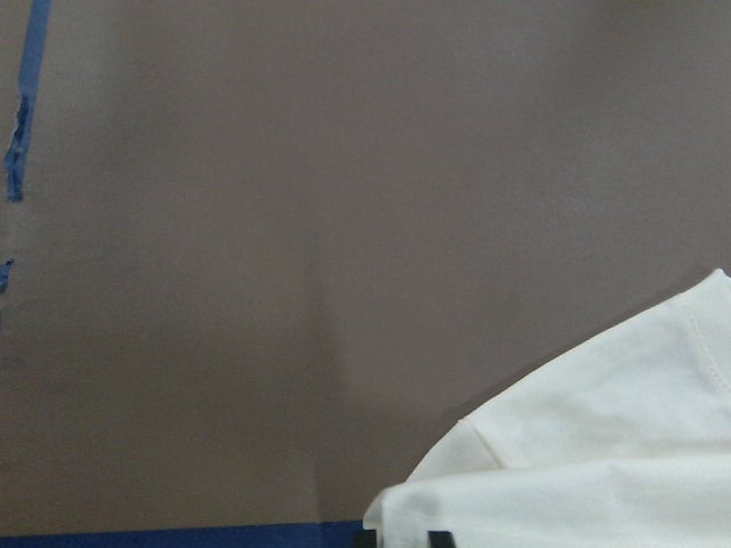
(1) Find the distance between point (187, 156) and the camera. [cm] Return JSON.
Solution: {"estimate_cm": 24.9}
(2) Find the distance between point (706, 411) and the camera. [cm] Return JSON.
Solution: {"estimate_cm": 22.1}
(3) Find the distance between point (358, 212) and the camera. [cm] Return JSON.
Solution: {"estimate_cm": 24.4}
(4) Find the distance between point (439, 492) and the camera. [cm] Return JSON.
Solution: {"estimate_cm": 18.9}
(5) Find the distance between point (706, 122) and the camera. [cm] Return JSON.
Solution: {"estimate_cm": 26.1}
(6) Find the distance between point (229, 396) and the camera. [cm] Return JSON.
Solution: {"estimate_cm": 22.1}
